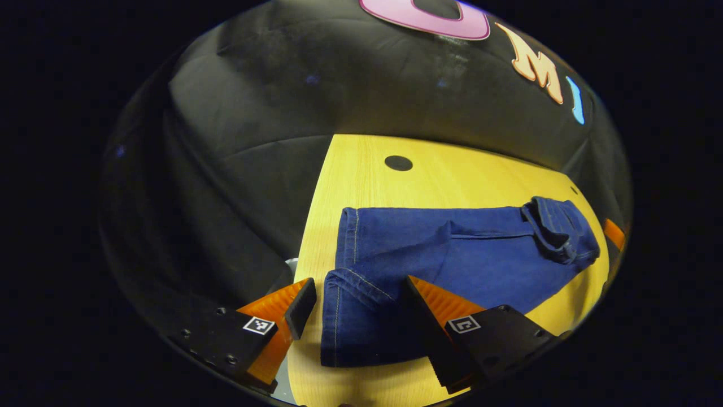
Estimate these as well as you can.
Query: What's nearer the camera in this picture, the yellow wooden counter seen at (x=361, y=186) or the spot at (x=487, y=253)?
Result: Closer: the spot at (x=487, y=253)
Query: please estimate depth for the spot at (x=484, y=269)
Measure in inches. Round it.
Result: It's about 6 in away.
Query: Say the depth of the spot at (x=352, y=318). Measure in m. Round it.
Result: Looks like 0.12 m.
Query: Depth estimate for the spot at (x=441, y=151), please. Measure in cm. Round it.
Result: About 38 cm from the camera.
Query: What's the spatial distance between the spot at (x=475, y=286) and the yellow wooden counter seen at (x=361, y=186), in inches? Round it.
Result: 9 in or so.
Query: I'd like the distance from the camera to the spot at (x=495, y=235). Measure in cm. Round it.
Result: Estimated at 19 cm.
